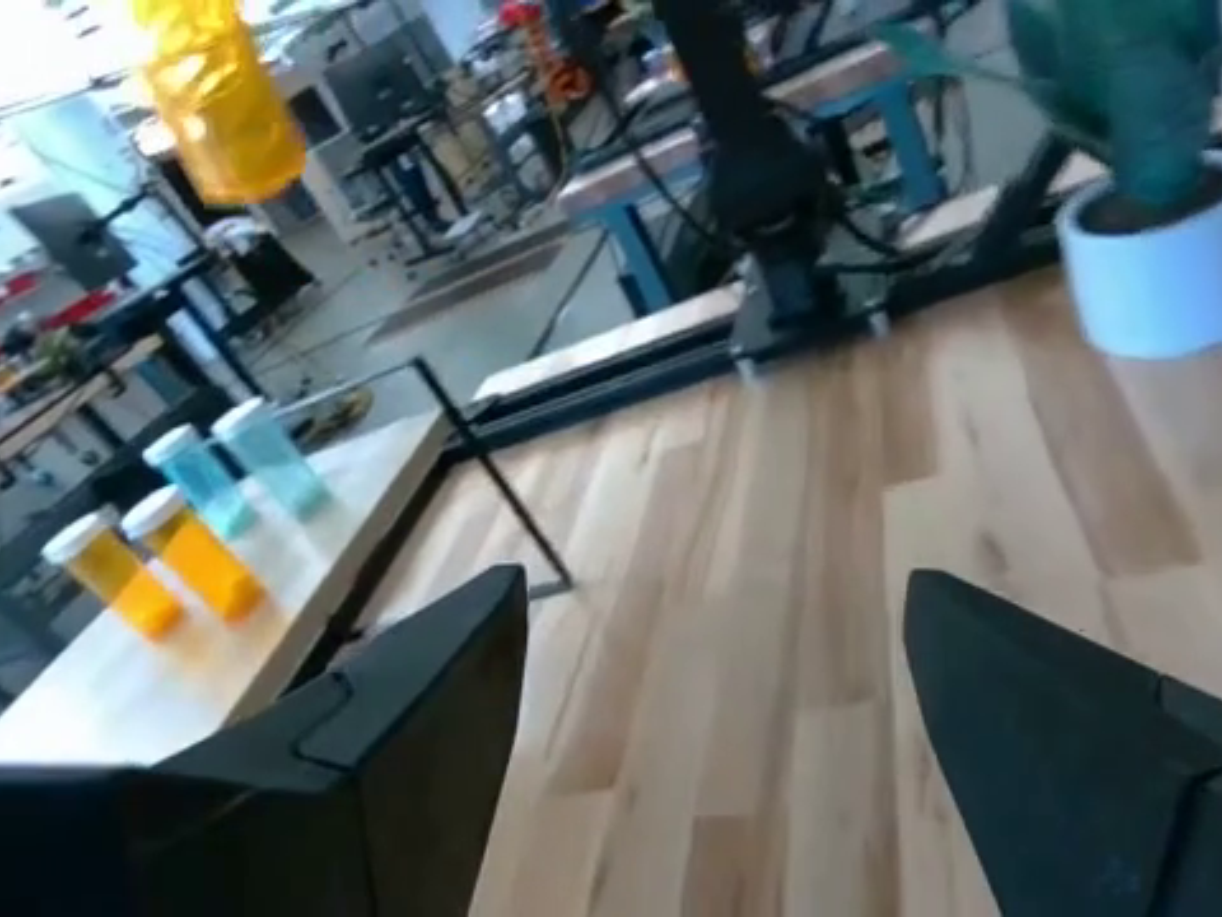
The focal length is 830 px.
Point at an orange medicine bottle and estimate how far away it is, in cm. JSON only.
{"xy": [161, 523], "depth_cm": 35.7}
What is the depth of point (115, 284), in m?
4.013
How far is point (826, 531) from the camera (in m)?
0.471
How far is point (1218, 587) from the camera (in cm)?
32.9
